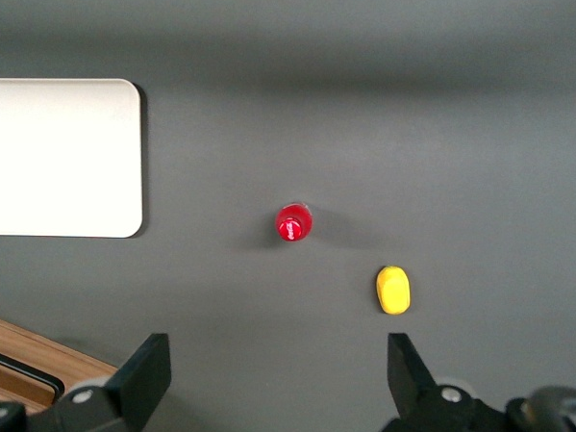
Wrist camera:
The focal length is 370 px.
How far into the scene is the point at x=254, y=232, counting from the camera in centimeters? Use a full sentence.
From where the picture was taken, the point at x=254, y=232 is about 63.5 centimetres away.
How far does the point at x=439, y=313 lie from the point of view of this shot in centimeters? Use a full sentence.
The camera sees the point at x=439, y=313 at a depth of 62.9 centimetres.
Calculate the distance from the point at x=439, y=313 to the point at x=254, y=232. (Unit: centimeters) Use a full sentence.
A string stretched from the point at x=439, y=313 to the point at x=254, y=232 would measure 34.7 centimetres.
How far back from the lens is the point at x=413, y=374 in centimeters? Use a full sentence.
The distance from the camera to the point at x=413, y=374 is 10.8 centimetres.
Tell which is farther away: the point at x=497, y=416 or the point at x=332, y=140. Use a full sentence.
Checking the point at x=497, y=416 against the point at x=332, y=140, the farther from the camera turns out to be the point at x=332, y=140.
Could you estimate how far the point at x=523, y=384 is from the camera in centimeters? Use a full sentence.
The point at x=523, y=384 appears at a camera distance of 63.2 centimetres.
